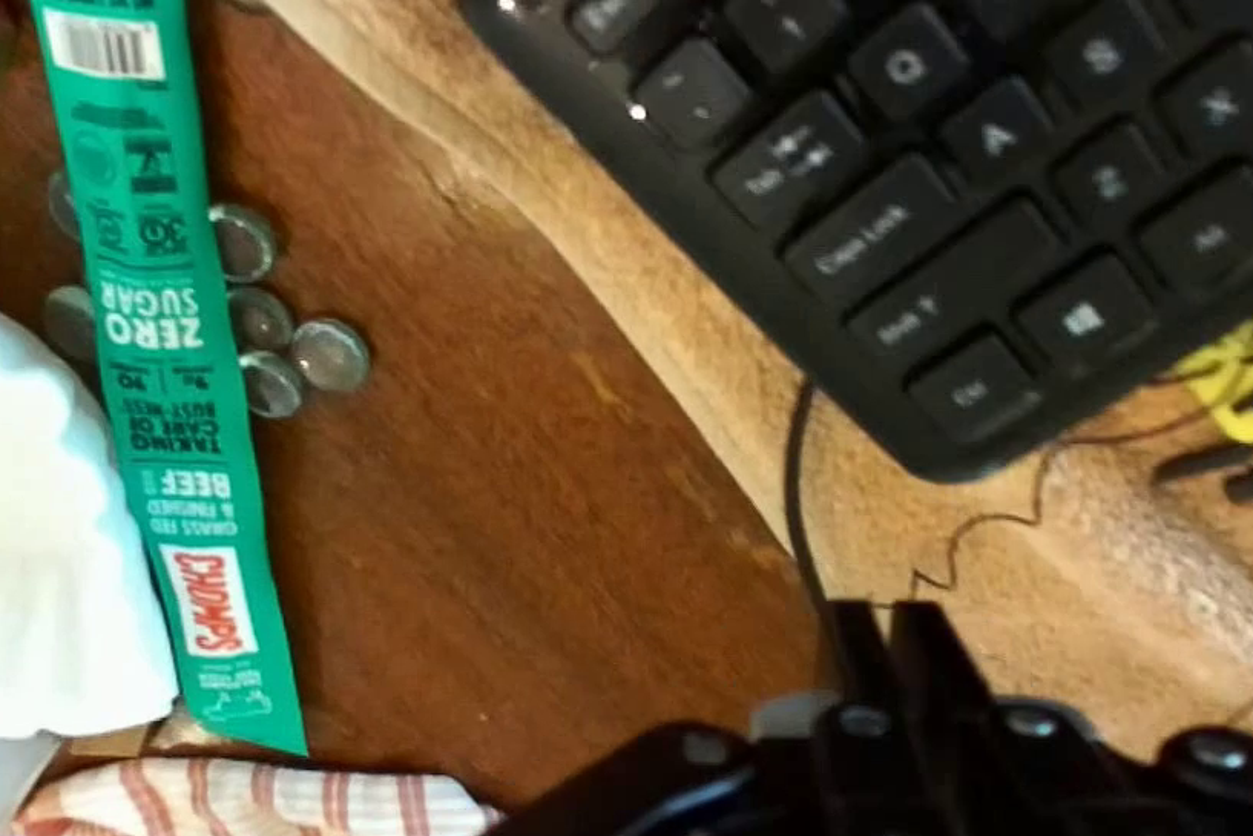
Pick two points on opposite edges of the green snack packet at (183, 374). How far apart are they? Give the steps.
Real size ≈ 3.5 cm
Endpoints: (100, 388), (242, 365)
Size in pixels = sqrt((242 - 100)^2 + (388 - 365)^2) = 144 px
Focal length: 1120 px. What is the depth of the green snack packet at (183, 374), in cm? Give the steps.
Depth = focal length * real size / size in pixels = 1120 * 3.5 / 144 = 27.2 cm
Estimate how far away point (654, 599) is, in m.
0.323
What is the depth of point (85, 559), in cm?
30.2
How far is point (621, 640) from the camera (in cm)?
33.6
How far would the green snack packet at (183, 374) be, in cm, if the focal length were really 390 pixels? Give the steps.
Depth = focal length * real size / size in pixels = 390 * 3.5 / 144 = 9.5 cm
